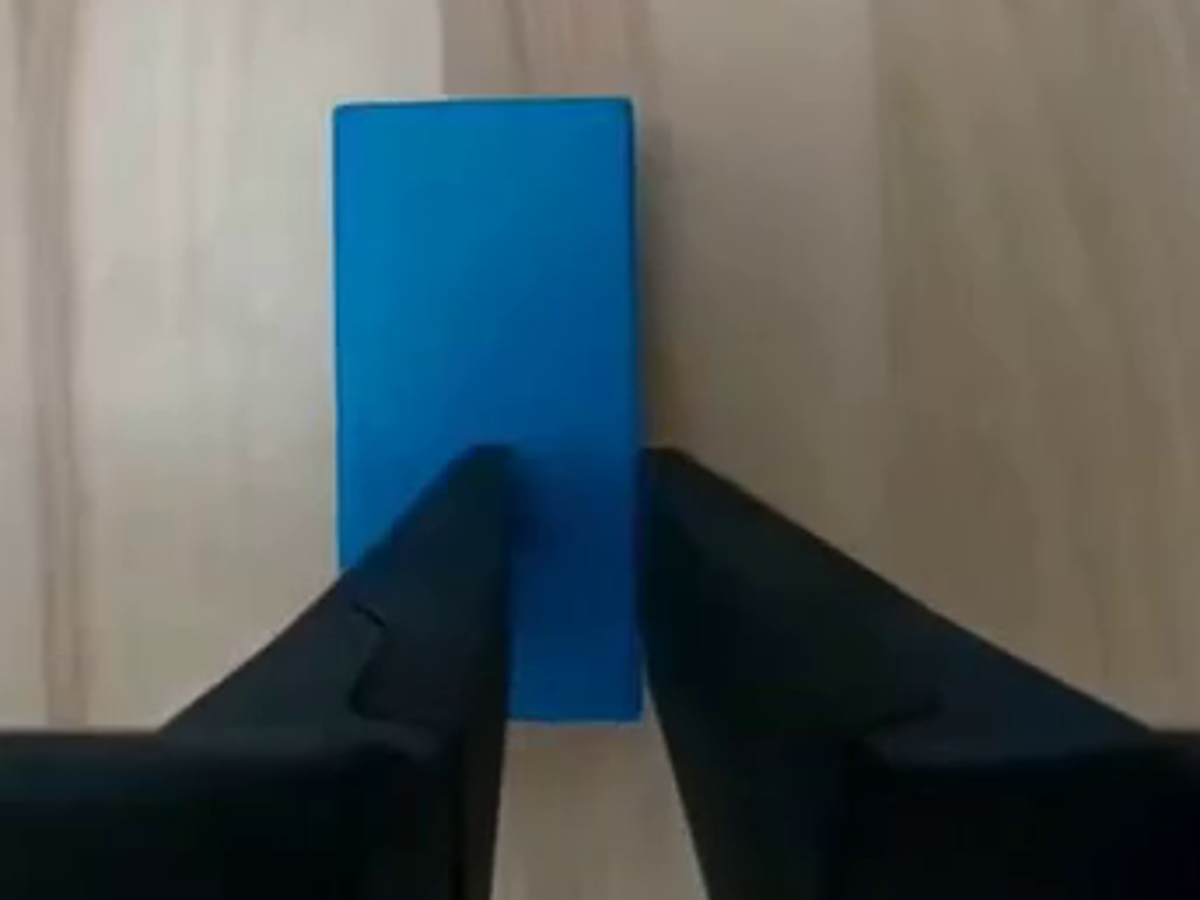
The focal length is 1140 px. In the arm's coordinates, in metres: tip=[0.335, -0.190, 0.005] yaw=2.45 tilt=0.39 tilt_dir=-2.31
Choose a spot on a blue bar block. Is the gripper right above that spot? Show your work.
Blue bar block: pixel (484, 376)
Where the gripper would land: (561, 513)
Offset right in the image ≈ -0.008 m
Offset up in the image ≈ 0.013 m
Image right, in the arm's axes = (cos(yaw), sin(yaw)) = (cos(2.45), sin(2.45)) = (-0.770, 0.638)
Image up, in the arm's axes = (-sin(yaw), cos(yaw)) = (-0.638, -0.770)
Move = offset right × image right + offset up × image up = -0.008 × (-0.770, 0.638) + 0.013 × (-0.638, -0.770) = (-0.002, -0.015) m
New position = tip + move = (0.335, -0.190) + (-0.002, -0.015) = (0.333, -0.205) m
Length of the move = √((-0.002)² + (-0.015)²) = 0.015 m
Lined up (within 0.02 m)? 0.015 < 0.02, so yes
